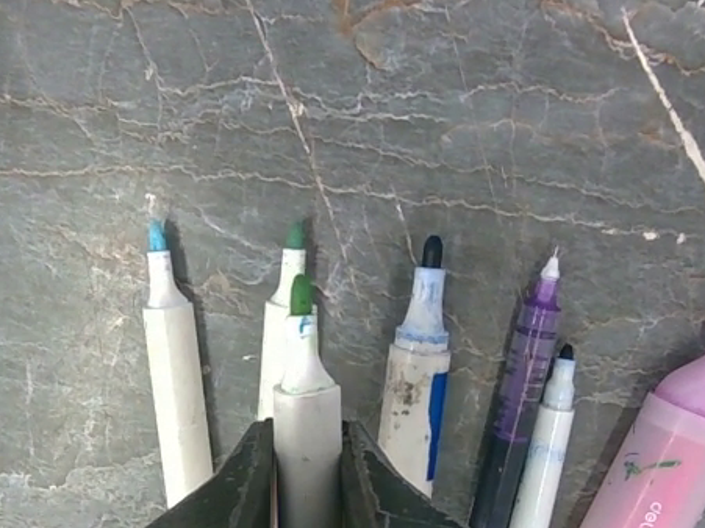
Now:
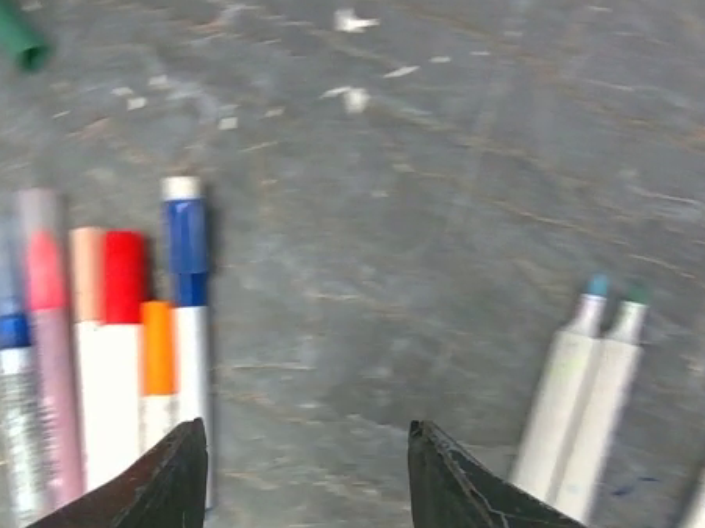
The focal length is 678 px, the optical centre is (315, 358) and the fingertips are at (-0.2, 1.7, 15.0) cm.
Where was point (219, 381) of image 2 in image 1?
out of view
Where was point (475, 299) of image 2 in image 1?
[35, 298]
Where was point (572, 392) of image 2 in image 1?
[168, 378]
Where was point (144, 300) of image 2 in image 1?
out of view
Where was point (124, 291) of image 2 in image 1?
out of view
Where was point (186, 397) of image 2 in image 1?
out of view
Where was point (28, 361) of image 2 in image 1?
out of view
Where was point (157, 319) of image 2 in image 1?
out of view
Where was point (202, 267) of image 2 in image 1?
out of view
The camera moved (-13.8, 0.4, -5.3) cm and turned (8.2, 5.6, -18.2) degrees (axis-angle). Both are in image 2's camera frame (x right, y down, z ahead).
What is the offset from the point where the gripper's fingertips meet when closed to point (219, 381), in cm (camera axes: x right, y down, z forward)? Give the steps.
In image 1: out of view, so can't triangulate
Depth ≈ 22.7 cm
Right of the camera = (x − centre x) × depth ÷ focal length = (219 − 315) × 22.7 ÷ 678 = -3.2 cm
Down from the camera = (y − centre y) × depth ÷ focal length = (381 − 358) × 22.7 ÷ 678 = 0.8 cm
Offset = (right, down, depth) − fingertips = (-3.2, 0.8, 22.7) − (-0.2, 1.7, 15.0) = (-3.0, -0.9, 7.7) cm
If I closed now, would that point be between the fingertips? no
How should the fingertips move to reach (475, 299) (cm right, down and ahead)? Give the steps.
In image 1: (35, 298)
Lens distortion: small
With the camera's turn undone = (35, 298) rotated by (-8.2, -5.6, 18.2) degrees = (-22, 295)
Shift in x = -22 − 475 = -497 px
Pixels from centre = -22 − 315 = -337 px
Depth = (focal length × move right − pixels from centre × move ahead) ÷ shift = (678 × (-13.8) − (-337) × (-5.3)) ÷ (-497) = (-9356.4 − 1786.1) ÷ (-497) = -11142.5 ÷ (-497) = 22.4 cm
Right of the camera = (x − centre x) × depth ÷ focal length = (475 − 315) × 22.4 ÷ 678 = 5.3 cm
Down from the camera = (y − centre y) × depth ÷ focal length = (299 − 358) × 22.4 ÷ 678 = -1.9 cm
Offset = (right, down, depth) − fingertips = (5.3, -1.9, 22.4) − (-0.2, 1.7, 15.0) = (5.5, -3.6, 7.4) cm
If I closed now, would that point be between the fingertips? no
